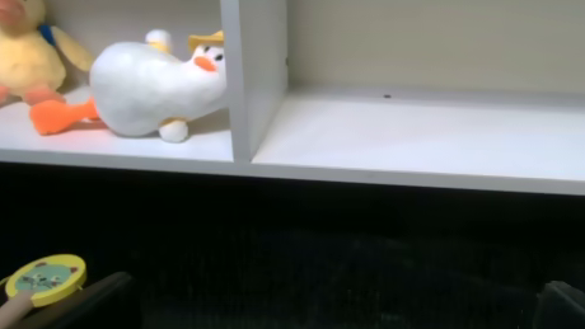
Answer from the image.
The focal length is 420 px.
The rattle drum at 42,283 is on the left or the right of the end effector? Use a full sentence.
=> The side of the gripper that the rattle drum at 42,283 is on is the left.
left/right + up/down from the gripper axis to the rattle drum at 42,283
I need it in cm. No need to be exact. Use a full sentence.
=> To line the gripper up with the rattle drum at 42,283 in its own frame, it should move 21 cm to the left and 15 cm down.
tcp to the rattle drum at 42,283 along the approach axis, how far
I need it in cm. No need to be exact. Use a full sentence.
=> To be level with the rattle drum at 42,283, the gripper must still advance 14 cm.
